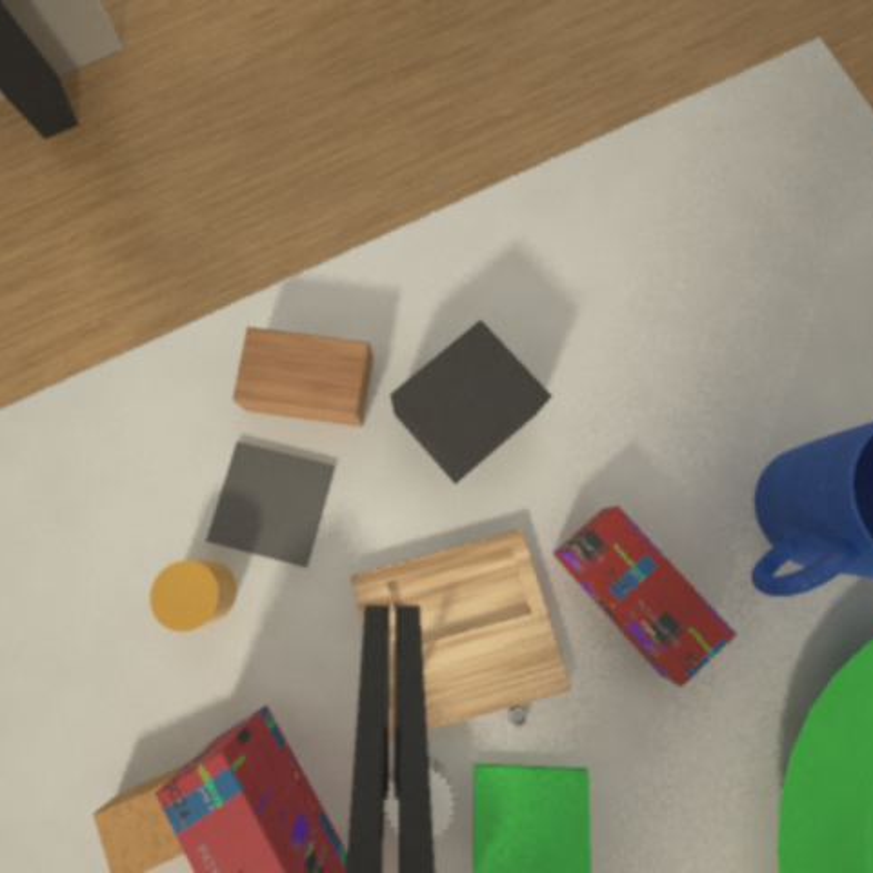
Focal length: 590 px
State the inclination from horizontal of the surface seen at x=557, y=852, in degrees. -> 0
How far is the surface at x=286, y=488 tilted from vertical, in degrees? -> 90
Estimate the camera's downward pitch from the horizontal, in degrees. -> 79
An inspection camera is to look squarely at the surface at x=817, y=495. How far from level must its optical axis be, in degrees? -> 1
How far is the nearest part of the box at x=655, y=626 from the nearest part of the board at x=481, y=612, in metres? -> 0.014
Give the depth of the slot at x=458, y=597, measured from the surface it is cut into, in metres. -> 0.006
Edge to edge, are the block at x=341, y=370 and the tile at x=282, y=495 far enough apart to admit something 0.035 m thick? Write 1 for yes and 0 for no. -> 0
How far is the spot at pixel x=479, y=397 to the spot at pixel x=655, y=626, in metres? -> 0.149
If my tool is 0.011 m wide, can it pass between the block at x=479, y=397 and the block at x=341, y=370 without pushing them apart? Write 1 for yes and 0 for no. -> 1
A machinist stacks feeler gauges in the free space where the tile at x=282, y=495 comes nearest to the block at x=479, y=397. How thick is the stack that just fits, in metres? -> 0.047
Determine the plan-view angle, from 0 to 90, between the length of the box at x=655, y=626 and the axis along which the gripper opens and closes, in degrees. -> 49
